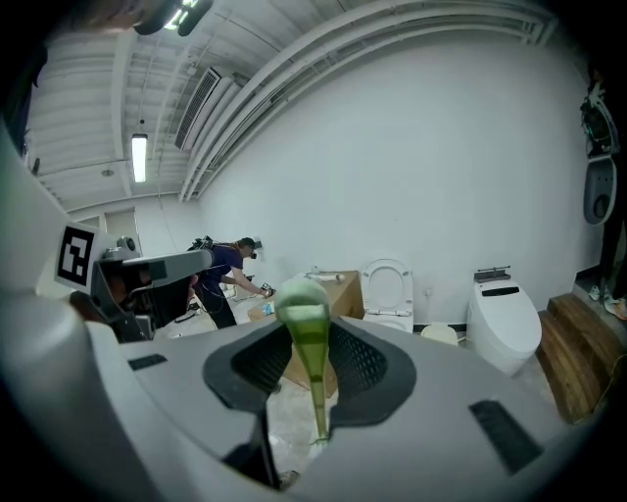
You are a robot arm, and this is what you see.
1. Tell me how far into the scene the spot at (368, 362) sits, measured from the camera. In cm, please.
The camera is 6.4 cm from the spot at (368, 362).
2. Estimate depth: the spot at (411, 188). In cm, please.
Close to 91.6 cm.
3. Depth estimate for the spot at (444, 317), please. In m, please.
0.931 m.
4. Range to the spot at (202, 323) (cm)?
224.3 cm.
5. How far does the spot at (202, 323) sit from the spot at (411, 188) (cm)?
Approximately 364.8 cm.
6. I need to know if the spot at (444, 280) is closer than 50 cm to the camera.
No
